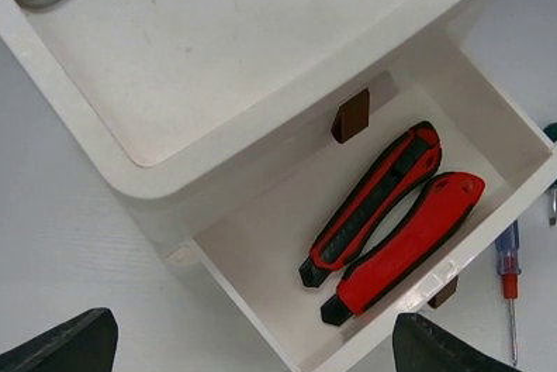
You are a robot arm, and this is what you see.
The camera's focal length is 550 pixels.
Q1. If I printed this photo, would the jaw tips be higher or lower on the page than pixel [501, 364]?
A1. higher

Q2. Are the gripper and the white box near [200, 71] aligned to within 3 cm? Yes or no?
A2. no

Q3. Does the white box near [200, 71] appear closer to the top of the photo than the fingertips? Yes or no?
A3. yes

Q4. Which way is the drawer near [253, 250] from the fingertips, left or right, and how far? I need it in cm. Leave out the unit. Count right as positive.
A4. -1.1

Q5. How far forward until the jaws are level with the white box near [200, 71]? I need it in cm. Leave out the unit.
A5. 16.4

